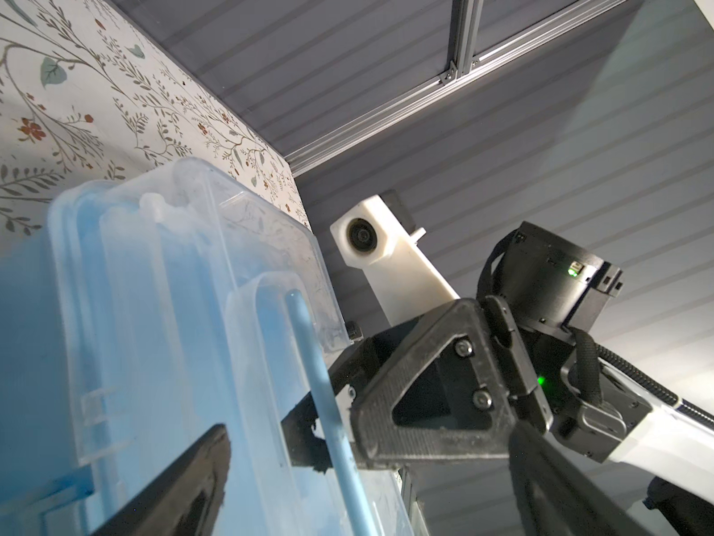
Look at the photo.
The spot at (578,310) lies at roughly 0.196m from the camera.
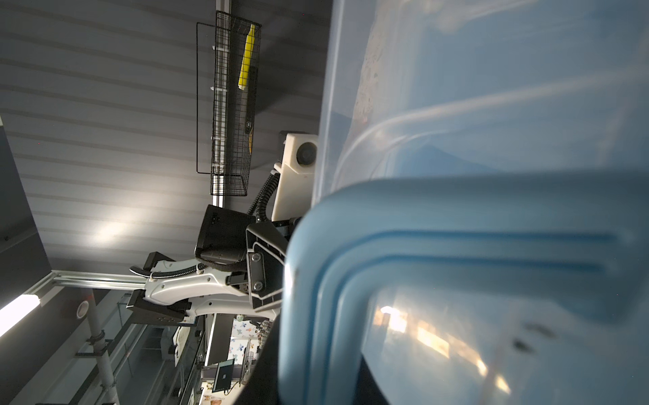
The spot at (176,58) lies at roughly 0.594m from the camera.
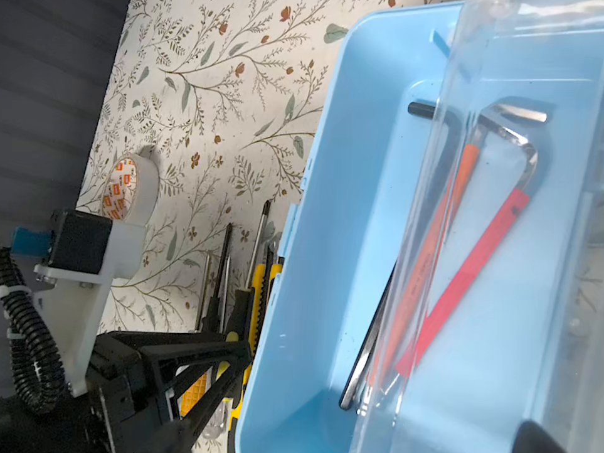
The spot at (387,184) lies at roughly 0.297m from the camera.
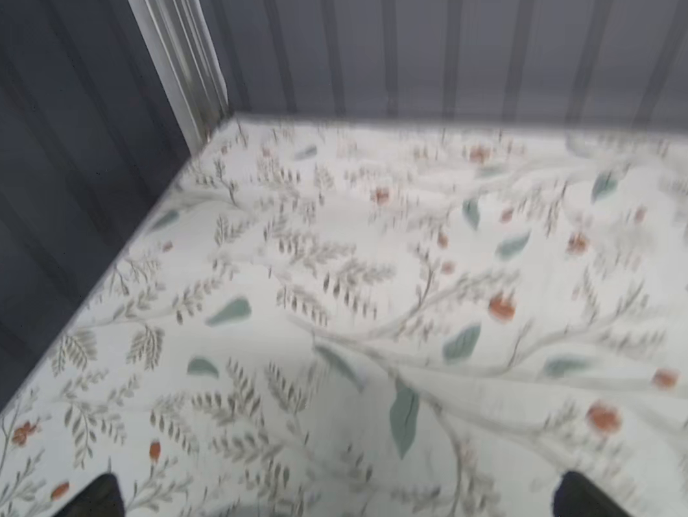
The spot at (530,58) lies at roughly 0.384m from the camera.
